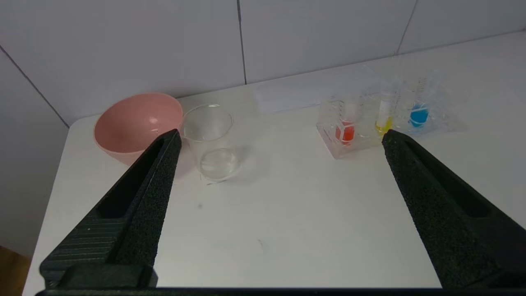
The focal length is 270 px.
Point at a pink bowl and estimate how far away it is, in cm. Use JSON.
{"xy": [145, 115], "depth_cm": 51.4}
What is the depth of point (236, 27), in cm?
51.9
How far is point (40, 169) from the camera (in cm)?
64.3
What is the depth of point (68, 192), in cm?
45.2
